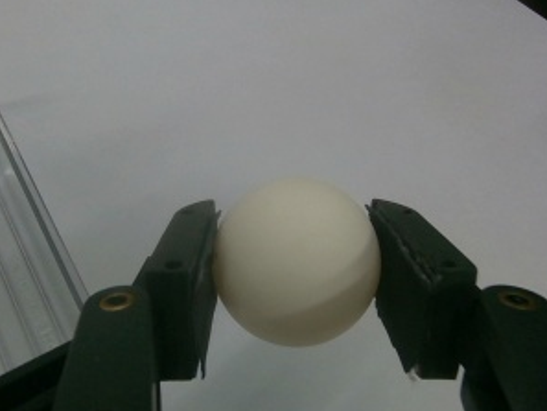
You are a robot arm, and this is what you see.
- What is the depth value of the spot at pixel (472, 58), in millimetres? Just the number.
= 380
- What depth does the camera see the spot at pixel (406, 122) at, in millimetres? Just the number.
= 297
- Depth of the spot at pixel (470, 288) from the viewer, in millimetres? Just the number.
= 71
